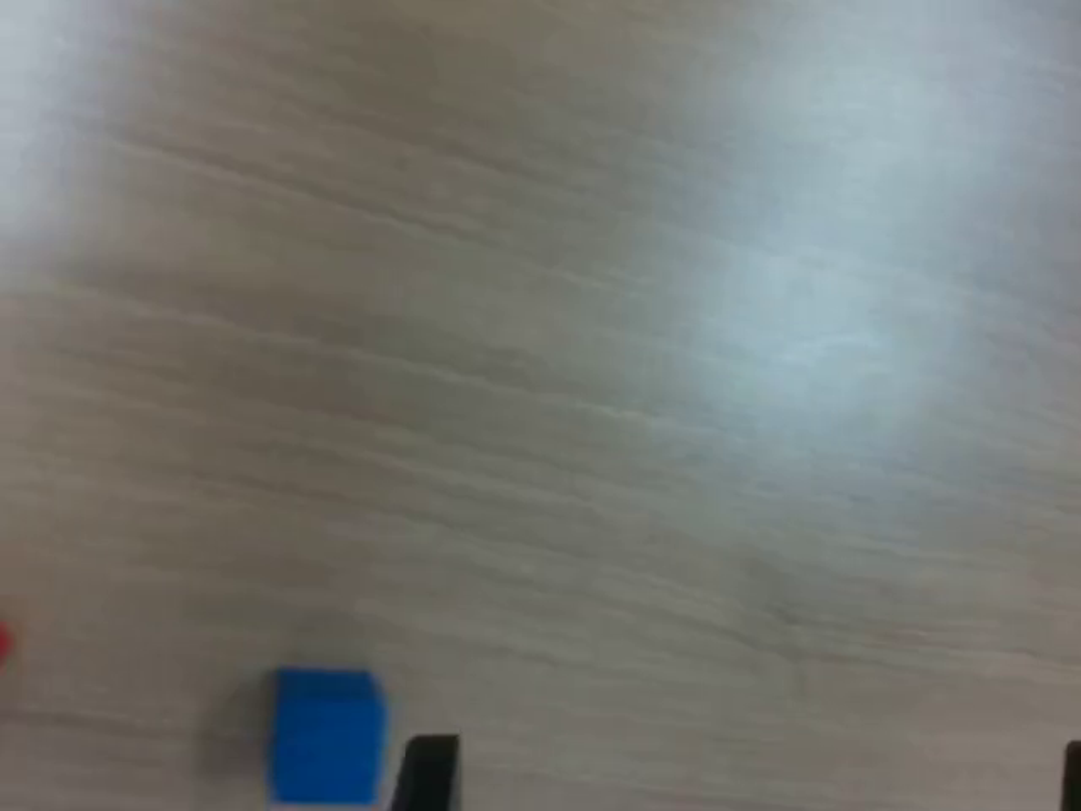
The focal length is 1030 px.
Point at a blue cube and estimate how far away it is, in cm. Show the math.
Position in the image: (328, 744)
Edge pixels: (273, 734), (383, 740)
Size in the image = √((383 − 273)² + (740 − 734)²) = 110 px
Physical size ≈ 2.6 cm
Distance from the camera = focal length × physical size ÷ size in the image = 1030 × 2.6 ÷ 110 = 24.3 cm
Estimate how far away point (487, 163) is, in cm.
27.9
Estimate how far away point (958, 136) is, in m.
0.320
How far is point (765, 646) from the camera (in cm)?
31.0
